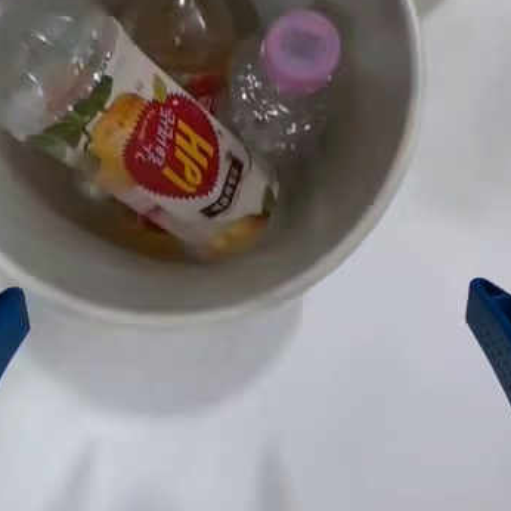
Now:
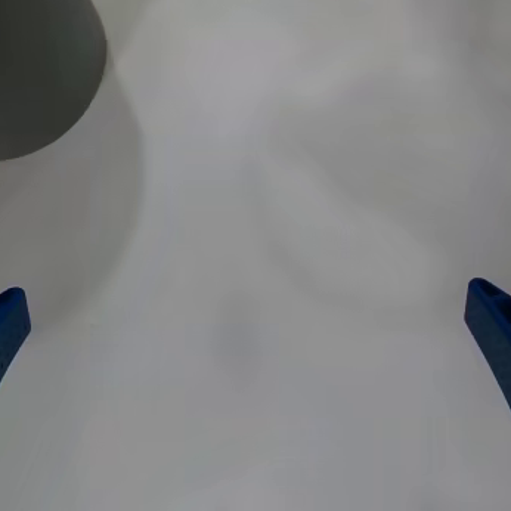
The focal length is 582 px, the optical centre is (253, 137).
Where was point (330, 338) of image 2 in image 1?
[415, 508]
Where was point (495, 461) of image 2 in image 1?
out of view
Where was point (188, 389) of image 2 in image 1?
out of view
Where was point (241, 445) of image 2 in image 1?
out of view
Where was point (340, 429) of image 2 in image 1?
out of view
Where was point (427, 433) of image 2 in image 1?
out of view
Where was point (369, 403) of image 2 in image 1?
out of view
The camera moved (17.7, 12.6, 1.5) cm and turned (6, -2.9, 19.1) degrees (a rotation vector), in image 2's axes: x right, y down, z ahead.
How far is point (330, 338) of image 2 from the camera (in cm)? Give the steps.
Match in image 1: (415, 508)
Lens distortion: small
Corrected for the turn = (415, 508) rotated by (-6, 2.9, -19.1) degrees = (594, 520)
Disparity in x = 594 - 330 = 264 px
Pixels from centre = 594 - 253 = 341 px
Depth = (focal length * move right - pixels from centre * move ahead) / disparity = (582 * 17.7 - 341 * 1.5) / 264 = (10301.4 - 511.5) / 264 = 9789.9 / 264 = 37.1 cm
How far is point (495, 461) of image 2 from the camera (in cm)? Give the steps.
Match in image 1: out of view, so can't triangulate
Estimated depth ~ 33.9 cm
